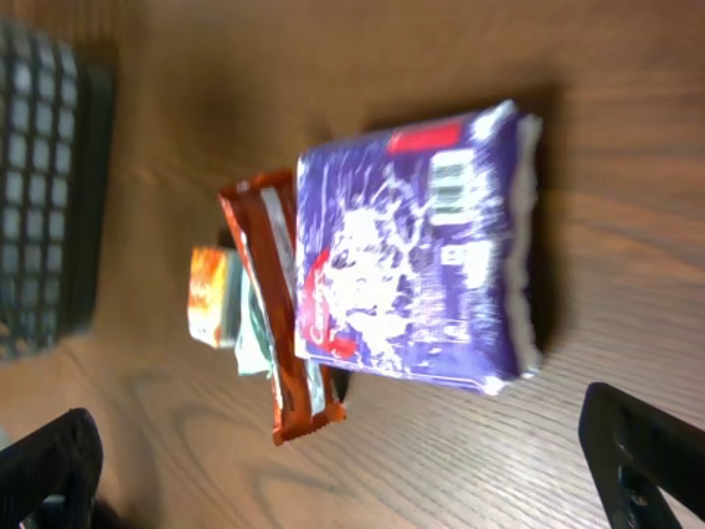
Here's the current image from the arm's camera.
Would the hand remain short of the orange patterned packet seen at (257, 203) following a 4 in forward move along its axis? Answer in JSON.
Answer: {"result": true}
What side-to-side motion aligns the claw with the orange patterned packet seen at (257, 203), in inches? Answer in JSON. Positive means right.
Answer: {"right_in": -1.7}
